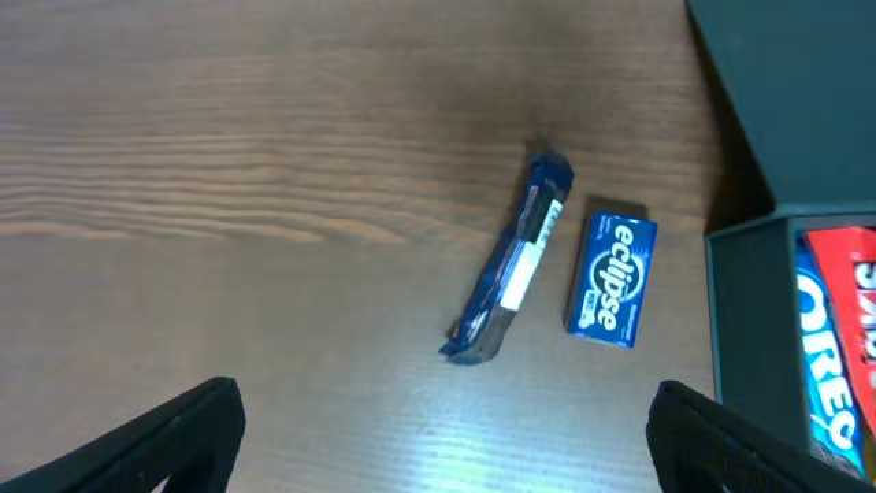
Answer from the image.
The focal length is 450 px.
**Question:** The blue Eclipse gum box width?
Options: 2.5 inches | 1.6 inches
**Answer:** 1.6 inches

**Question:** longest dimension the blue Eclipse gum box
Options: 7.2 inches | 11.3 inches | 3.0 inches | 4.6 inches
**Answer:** 3.0 inches

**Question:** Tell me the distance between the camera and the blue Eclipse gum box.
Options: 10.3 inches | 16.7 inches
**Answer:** 10.3 inches

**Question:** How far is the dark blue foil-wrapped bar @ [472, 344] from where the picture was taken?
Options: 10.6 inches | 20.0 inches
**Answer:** 10.6 inches

